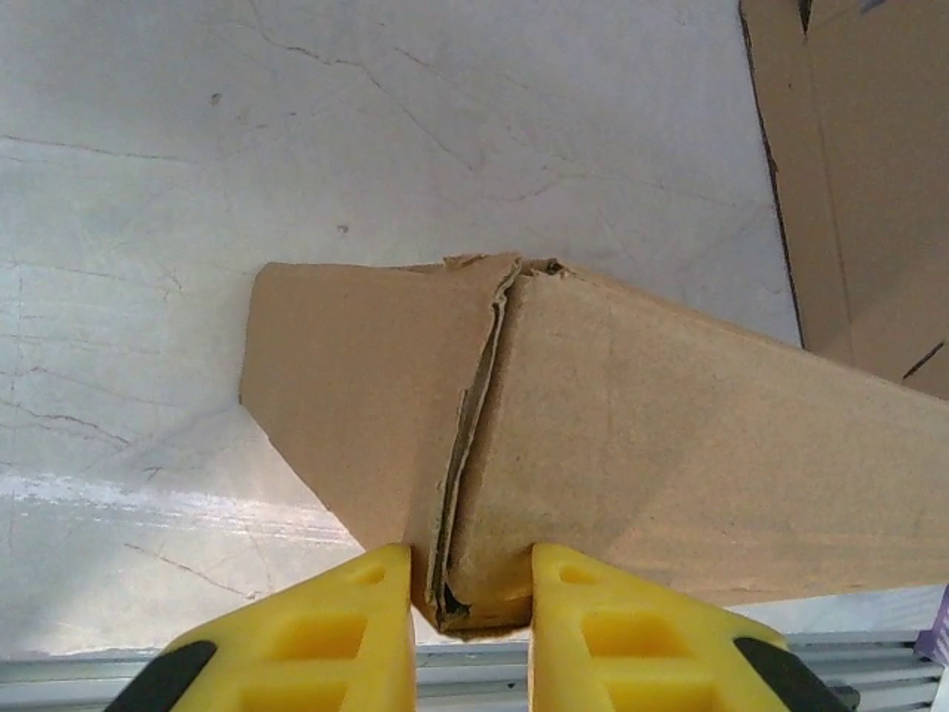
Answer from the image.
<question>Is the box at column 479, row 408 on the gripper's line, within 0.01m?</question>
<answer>no</answer>
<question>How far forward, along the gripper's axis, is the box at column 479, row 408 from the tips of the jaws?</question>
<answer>0.005m</answer>
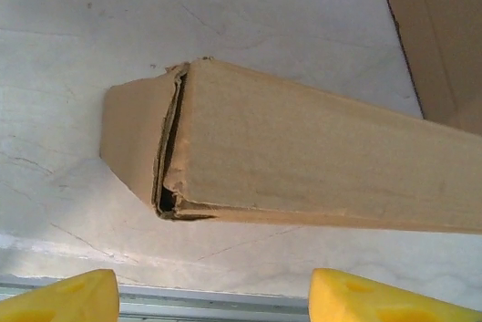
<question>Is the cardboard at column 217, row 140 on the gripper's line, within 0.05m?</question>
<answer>yes</answer>
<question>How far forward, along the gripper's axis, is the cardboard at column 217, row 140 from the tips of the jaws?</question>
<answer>0.042m</answer>
